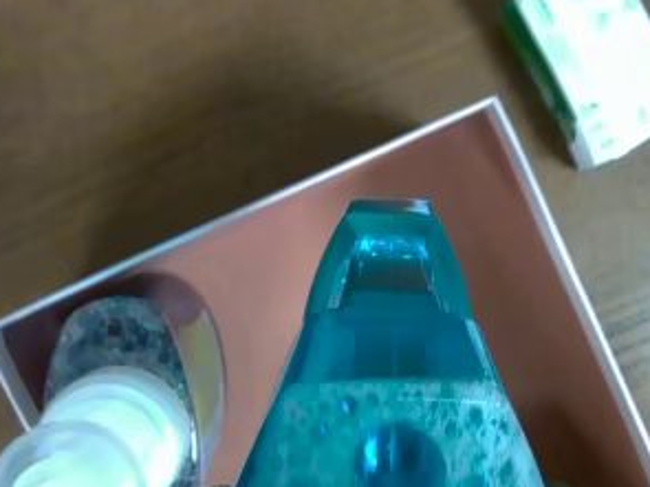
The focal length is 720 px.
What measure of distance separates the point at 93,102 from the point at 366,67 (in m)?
0.125

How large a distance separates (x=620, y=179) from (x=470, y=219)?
8.1 cm

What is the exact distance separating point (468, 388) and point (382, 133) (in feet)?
0.882

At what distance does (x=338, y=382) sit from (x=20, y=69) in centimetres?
30.1

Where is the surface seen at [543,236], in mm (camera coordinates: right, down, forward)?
(81, -2, 260)

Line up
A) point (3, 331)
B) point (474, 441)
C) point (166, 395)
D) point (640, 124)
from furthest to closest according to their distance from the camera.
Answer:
point (640, 124)
point (3, 331)
point (166, 395)
point (474, 441)

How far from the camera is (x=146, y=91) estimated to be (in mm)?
335

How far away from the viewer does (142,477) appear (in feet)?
0.597

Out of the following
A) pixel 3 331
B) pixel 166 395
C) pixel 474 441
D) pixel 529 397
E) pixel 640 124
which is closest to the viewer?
pixel 474 441

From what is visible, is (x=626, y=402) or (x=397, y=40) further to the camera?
(x=397, y=40)

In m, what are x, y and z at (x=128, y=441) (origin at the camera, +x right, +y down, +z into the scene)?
(-0.053, 0.054, 0.197)

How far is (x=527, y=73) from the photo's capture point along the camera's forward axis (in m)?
0.342

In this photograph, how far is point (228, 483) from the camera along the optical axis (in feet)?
1.113

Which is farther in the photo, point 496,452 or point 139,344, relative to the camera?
point 139,344

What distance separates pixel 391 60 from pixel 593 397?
7.03 inches

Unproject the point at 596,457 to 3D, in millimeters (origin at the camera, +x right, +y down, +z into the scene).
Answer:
(128, 101, 323)

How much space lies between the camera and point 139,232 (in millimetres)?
335

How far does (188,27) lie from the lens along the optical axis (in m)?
0.336

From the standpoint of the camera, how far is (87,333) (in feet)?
0.773

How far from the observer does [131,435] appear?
7.87 inches

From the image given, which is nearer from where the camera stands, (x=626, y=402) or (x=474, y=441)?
(x=474, y=441)

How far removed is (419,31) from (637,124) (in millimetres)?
110

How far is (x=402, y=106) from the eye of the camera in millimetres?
340
